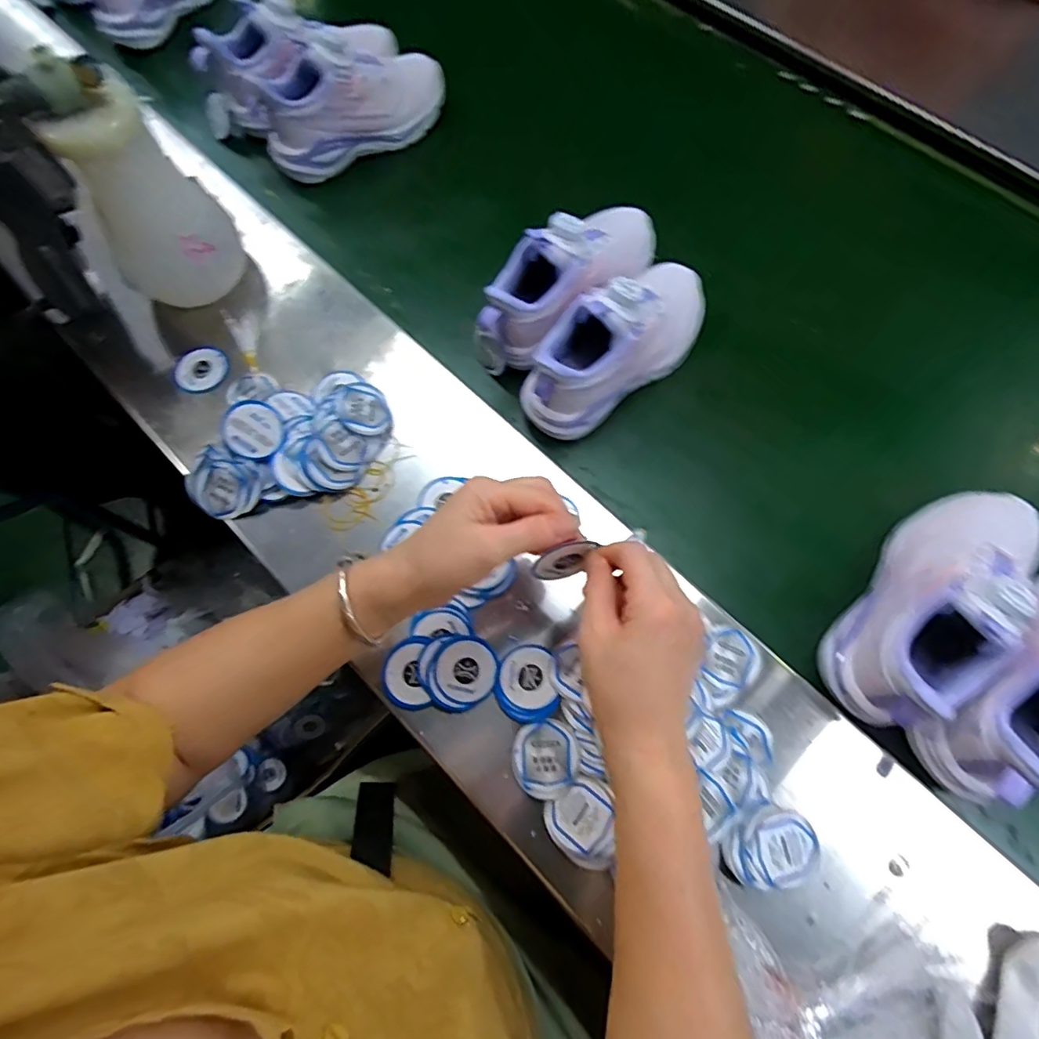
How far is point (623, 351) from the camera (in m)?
0.456
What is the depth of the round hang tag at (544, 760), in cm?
40.9
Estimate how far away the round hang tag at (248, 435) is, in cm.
47.6
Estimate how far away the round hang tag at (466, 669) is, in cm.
42.7
